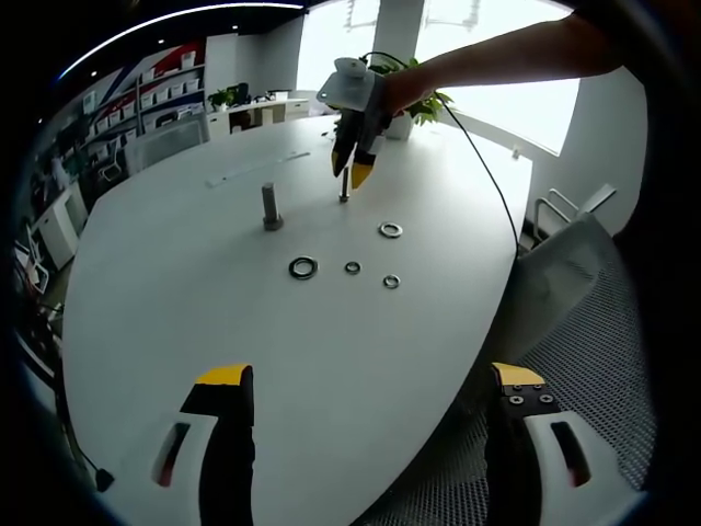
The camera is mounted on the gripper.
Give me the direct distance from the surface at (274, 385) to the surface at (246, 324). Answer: 68 mm.
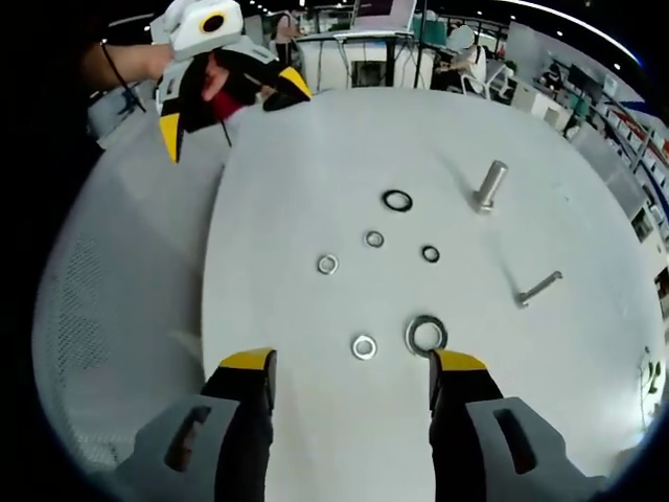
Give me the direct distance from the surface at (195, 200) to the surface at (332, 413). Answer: 281 mm.
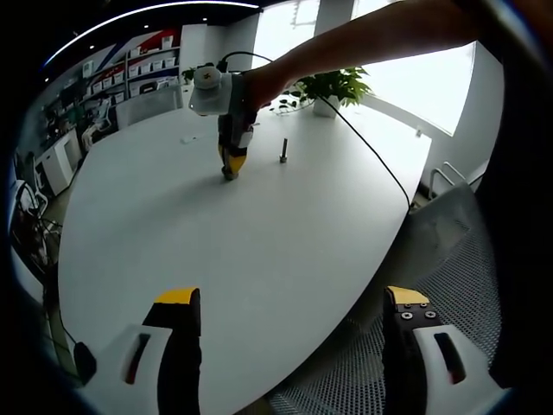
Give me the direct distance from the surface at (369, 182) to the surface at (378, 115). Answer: 1383 mm.
